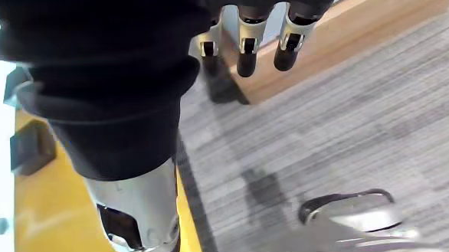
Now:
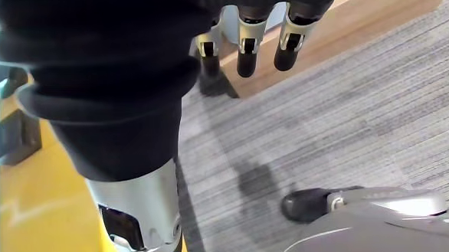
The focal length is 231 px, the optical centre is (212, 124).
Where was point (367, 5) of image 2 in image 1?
[377, 9]
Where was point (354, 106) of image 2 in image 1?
[368, 109]
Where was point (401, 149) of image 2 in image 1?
[420, 152]
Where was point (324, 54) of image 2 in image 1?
[335, 58]
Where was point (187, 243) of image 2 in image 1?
out of view
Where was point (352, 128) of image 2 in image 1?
[368, 132]
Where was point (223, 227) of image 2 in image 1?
[237, 236]
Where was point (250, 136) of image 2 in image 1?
[263, 143]
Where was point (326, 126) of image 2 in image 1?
[340, 130]
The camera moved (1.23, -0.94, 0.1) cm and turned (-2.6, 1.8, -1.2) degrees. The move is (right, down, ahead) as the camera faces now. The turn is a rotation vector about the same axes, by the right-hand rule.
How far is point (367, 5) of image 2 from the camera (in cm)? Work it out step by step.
Same point in image 1: (377, 9)
Lens distortion: small
With the camera's turn undone = (377, 9) rotated by (2.6, -1.8, 1.2) degrees = (372, 2)
Disparity in x = 372 - 367 = 5 px, too small to triangulate
Depth ≈ 50.1 cm
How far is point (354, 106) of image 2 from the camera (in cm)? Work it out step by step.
Same point in image 1: (368, 109)
Lens distortion: small
With the camera's turn undone = (368, 109) rotated by (2.6, -1.8, 1.2) degrees = (359, 102)
Disparity in x = 359 - 354 = 5 px, too small to triangulate
Depth ≈ 58.6 cm
